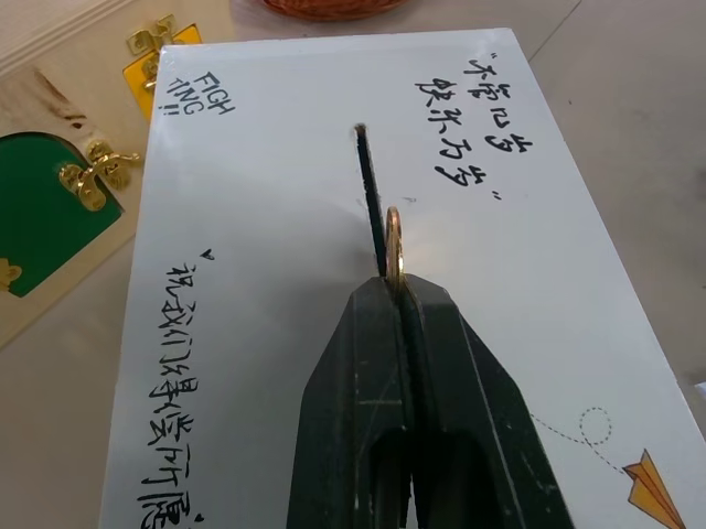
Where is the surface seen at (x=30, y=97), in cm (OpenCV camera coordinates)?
(-12.7, -6.6, 16.8)

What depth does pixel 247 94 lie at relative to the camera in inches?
5.52

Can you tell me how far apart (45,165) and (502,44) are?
193 mm

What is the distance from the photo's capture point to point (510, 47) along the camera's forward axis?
0.158 metres

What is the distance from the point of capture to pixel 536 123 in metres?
0.142

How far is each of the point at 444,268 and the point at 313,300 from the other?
0.115ft

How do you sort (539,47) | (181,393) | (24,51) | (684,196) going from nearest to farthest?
(181,393) < (24,51) < (684,196) < (539,47)

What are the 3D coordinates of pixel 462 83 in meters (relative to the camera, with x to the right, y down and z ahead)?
(0.037, -0.062, 0.147)

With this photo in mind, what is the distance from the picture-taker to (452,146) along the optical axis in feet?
0.441

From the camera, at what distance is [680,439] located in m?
0.095

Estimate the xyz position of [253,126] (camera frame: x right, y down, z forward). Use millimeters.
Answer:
(-31, -43, 134)

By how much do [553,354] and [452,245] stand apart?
37 millimetres

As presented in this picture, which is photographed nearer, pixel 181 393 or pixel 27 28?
pixel 181 393

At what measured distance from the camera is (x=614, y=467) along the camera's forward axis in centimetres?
9.2

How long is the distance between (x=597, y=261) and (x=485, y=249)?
0.102 feet

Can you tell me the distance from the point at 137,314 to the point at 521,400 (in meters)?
0.090

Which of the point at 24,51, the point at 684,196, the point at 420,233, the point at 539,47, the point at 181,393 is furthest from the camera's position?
the point at 539,47

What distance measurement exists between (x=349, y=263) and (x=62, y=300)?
19.1 centimetres

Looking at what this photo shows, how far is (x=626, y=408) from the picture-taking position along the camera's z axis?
98 mm

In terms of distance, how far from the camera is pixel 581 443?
0.308 ft

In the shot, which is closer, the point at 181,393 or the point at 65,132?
the point at 181,393

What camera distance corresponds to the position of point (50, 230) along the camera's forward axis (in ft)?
0.661
